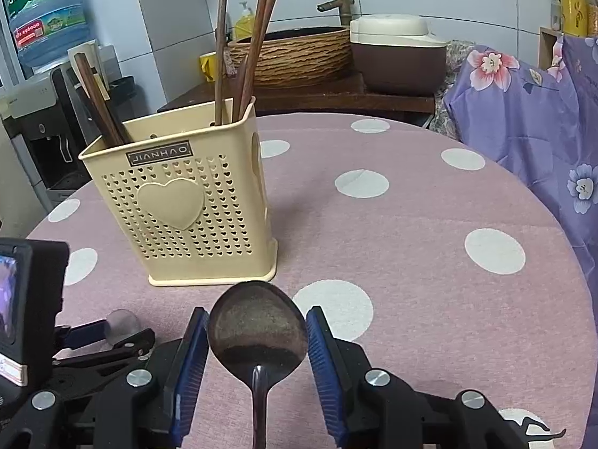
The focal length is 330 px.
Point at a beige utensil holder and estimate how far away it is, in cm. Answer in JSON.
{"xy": [184, 193], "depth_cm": 24.8}
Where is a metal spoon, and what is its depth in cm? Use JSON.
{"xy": [258, 330], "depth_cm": 11.7}
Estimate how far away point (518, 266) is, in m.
0.248
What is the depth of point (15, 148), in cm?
92.4
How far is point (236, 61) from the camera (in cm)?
84.3
